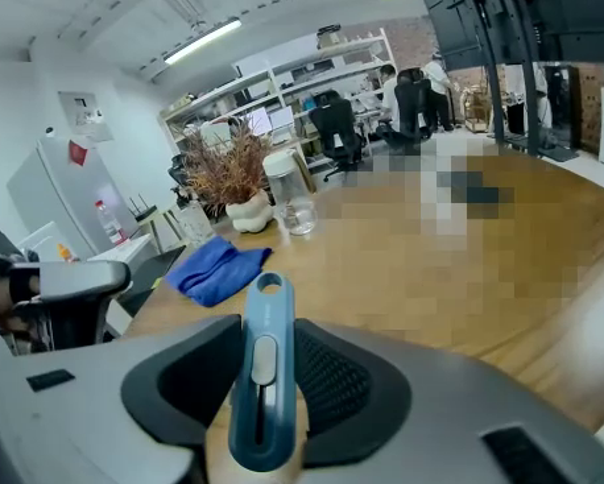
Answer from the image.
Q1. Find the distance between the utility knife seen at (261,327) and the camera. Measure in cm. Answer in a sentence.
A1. The image puts the utility knife seen at (261,327) at a depth of 11.2 centimetres.

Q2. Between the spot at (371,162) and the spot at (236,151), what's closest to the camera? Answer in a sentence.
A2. Between the spot at (371,162) and the spot at (236,151), the one that comes first in depth is the spot at (236,151).

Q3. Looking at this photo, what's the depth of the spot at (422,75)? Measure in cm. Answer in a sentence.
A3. Measured from the camera, the spot at (422,75) is 156.8 centimetres away.

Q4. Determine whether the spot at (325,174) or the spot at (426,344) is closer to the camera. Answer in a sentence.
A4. In the depth comparison of the spot at (325,174) and the spot at (426,344), the closer one is the spot at (426,344).

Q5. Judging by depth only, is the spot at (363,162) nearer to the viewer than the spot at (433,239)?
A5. No.

